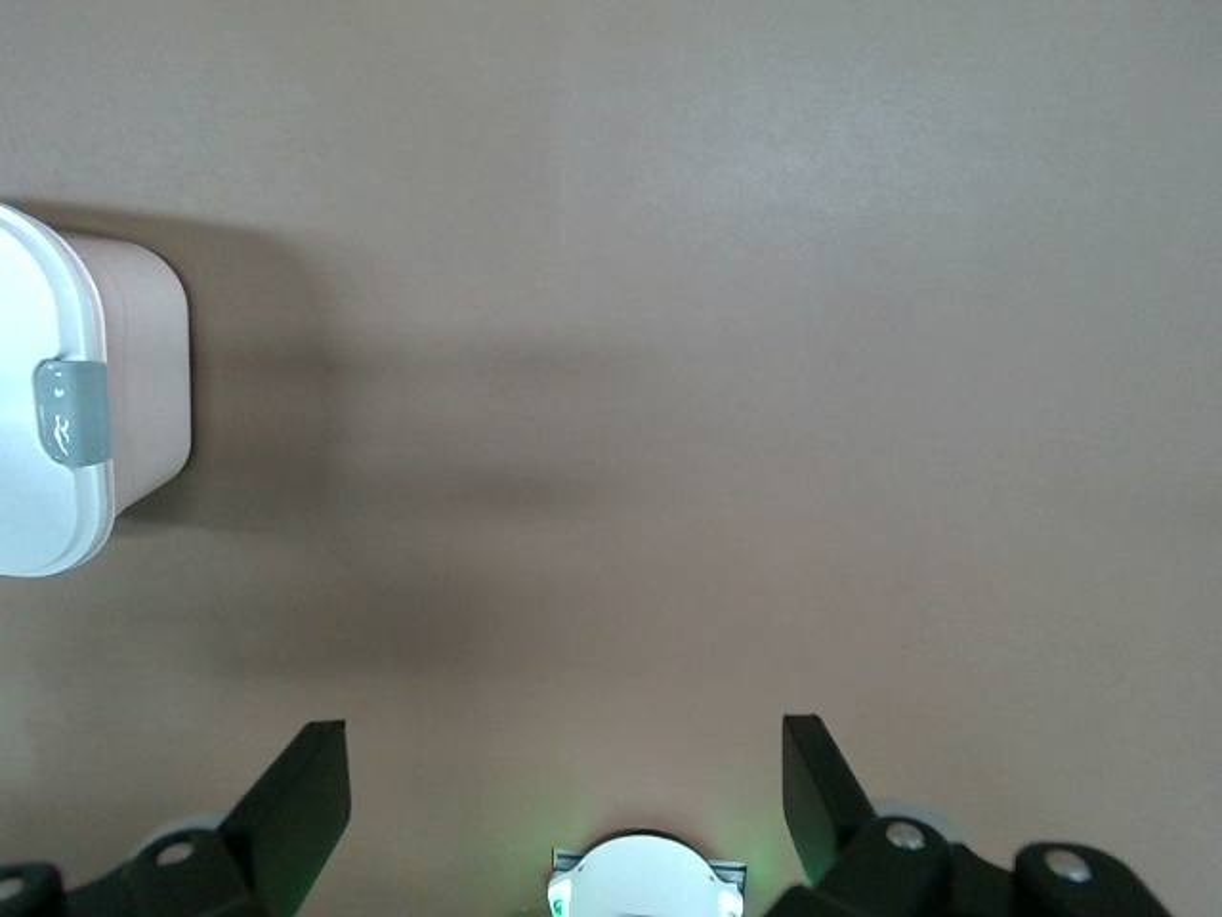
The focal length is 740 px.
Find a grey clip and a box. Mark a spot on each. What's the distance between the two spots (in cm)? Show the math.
Grey clip: at (69, 411), depth ≈ 43.8 cm
Box: at (115, 411), depth ≈ 47.6 cm
Difference in the image plane ≈ 0.3 cm
Depth difference = 47.6 − 43.8 = 3.8 cm
Total distance = √(difference in the image plane² + depth difference²) = √(0.3² + 3.8²) = 3.8 cm
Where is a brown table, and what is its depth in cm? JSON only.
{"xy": [724, 344], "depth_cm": 56.6}
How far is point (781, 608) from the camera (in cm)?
62.5
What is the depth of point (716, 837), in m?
0.696
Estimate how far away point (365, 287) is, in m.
0.572
